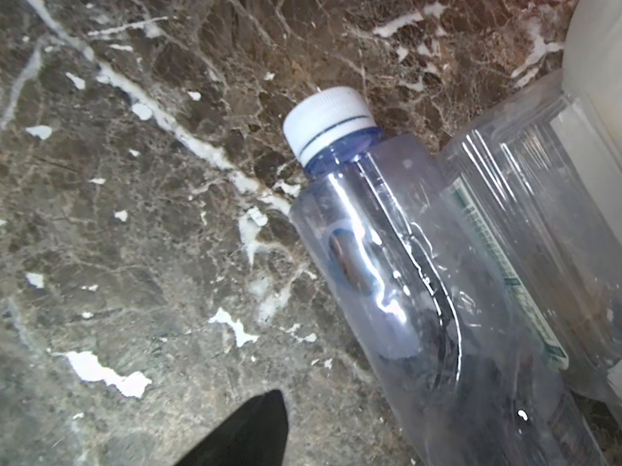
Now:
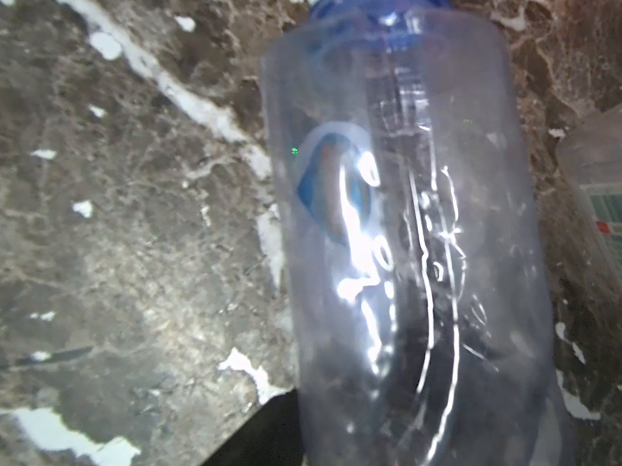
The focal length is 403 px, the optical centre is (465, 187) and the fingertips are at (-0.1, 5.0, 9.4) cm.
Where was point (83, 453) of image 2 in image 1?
[111, 383]
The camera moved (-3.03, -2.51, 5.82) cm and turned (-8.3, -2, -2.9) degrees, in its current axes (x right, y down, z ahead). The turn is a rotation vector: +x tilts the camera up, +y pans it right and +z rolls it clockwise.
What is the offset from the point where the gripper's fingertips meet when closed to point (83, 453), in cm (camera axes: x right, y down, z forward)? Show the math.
Same point in image 1: (111, 383)
Lens distortion: small
Corrected for the turn = (111, 383) rotated by (8.3, 2, 2.9) degrees = (146, 295)
Parallax in y = 295 - 453 = -158 px
Pixels from centre = 295 - 187 = 108 px
Depth = (focal length * move down - pixels from centre * move ahead) / parallax = (403 * (-2.51) - 108 * 5.82) / (-158) = (-1011.53 - 628.56) / (-158) = -1640.09 / (-158) = 10.4 cm
Right of the camera ≈ -9.9 cm
Down from the camera ≈ 6.4 cm
From the fingertips = (right, down, depth) - fingertips = (-9.9, 6.4, 10.4) - (-0.1, 5.0, 9.4) = (-9.8, 1.4, 1.0) cm
Between the fingers? no
